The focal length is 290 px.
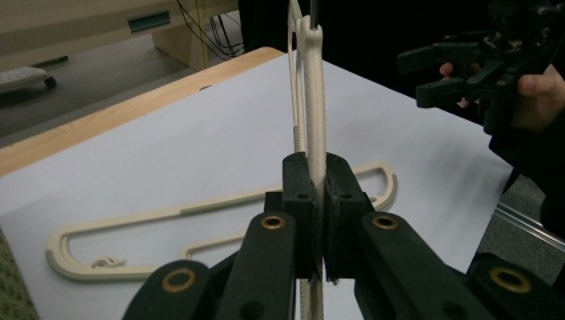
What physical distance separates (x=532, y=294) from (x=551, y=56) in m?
0.317

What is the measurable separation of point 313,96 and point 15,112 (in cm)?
188.6

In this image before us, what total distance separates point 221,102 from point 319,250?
46.5 cm

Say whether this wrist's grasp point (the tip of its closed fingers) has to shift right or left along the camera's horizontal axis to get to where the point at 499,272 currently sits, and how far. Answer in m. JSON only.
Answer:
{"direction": "right", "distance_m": 0.033}

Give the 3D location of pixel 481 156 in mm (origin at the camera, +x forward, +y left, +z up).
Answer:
(448, -314, 4)

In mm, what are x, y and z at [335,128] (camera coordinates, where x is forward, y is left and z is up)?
(483, -90, 51)

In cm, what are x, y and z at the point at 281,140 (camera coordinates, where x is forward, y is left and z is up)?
(45.3, -0.1, 2.9)

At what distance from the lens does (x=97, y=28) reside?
4.155 ft

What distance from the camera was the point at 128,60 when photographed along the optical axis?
185.8 centimetres

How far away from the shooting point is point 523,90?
0.277m

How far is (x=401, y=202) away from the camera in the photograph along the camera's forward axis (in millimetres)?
375

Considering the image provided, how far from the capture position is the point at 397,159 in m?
0.434

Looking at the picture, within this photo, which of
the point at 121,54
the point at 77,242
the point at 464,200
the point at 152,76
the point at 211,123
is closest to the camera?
the point at 77,242

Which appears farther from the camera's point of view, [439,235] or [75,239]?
[439,235]

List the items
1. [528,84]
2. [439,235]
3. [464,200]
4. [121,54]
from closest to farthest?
[528,84] → [439,235] → [464,200] → [121,54]

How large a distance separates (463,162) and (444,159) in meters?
0.028

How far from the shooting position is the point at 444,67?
33.8 cm

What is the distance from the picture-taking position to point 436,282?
0.174ft

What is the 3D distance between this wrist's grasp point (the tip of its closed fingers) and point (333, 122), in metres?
0.397

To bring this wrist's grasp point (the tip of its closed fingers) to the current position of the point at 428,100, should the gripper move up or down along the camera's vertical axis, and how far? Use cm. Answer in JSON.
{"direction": "up", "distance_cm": 6.4}

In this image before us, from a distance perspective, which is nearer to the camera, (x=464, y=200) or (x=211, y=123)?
(x=464, y=200)

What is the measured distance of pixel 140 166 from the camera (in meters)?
0.398

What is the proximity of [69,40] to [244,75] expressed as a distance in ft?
3.552

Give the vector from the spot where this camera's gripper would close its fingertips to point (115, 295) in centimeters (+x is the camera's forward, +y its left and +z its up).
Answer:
(16.3, 17.0, -12.4)

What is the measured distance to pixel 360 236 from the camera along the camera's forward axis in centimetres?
7.4

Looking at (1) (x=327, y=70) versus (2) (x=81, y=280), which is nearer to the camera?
(2) (x=81, y=280)

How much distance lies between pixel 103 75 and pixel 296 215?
2021 mm
